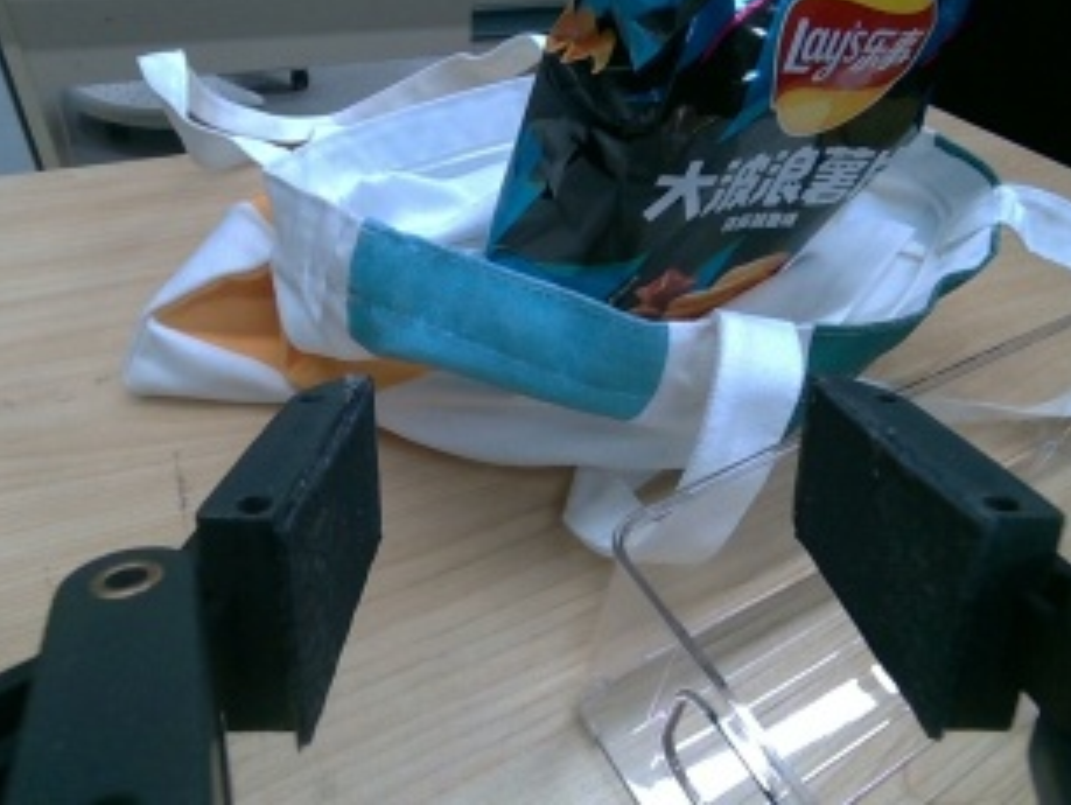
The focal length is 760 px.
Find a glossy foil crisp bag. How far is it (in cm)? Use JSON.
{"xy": [729, 96], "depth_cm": 21.2}
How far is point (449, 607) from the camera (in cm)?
24.5
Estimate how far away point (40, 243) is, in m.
0.382
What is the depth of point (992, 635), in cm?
7.1
